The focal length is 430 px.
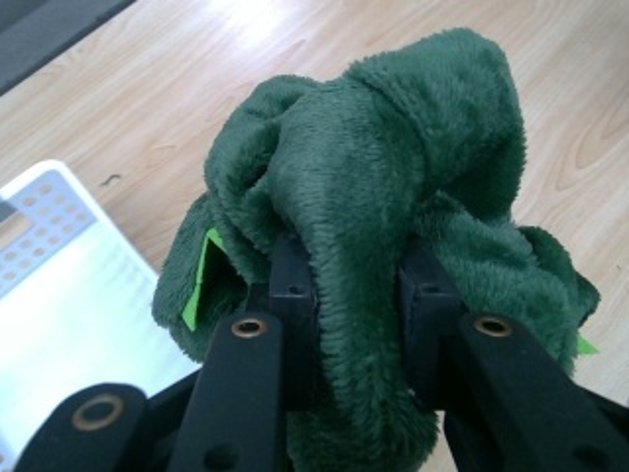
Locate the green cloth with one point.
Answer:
(376,177)

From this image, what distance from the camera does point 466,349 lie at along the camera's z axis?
0.218ft

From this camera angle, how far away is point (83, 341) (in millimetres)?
315

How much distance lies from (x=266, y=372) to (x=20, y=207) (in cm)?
31.4

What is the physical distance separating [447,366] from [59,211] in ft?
1.097

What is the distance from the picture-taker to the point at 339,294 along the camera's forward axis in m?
0.077

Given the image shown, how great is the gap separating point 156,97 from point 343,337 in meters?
0.396

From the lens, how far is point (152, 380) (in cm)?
30.2

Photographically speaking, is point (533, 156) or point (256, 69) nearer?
point (533, 156)

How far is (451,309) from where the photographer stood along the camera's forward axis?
0.073m

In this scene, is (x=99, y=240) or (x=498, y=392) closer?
(x=498, y=392)

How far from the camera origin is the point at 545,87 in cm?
38.8

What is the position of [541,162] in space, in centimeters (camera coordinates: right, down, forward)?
(18.8, -6.1, 35.8)

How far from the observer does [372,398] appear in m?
0.076

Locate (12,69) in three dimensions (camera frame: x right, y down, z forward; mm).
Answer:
(-888, -489, 1206)

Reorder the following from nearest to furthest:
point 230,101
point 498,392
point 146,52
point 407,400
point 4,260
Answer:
1. point 498,392
2. point 407,400
3. point 4,260
4. point 230,101
5. point 146,52

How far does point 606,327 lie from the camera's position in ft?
1.002
